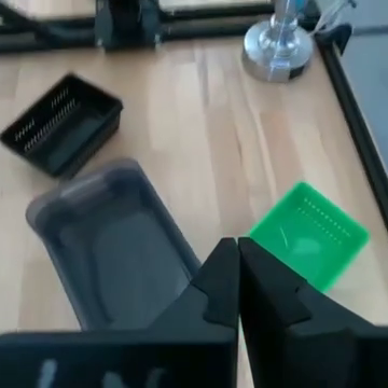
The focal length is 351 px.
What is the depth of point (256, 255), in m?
0.089
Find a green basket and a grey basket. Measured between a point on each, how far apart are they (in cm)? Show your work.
Green basket: at (309, 234), depth ≈ 49.8 cm
Grey basket: at (115, 248), depth ≈ 48.6 cm
Gap across the image ≈ 27.4 cm
Depth gap = 49.8 - 48.6 = 1.2 cm
Straight-line distance = sqrt(gap across the image^2 + depth gap^2) = sqrt(27.4^2 + 1.2^2) = 27.4 cm
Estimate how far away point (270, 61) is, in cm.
62.0
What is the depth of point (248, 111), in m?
0.616
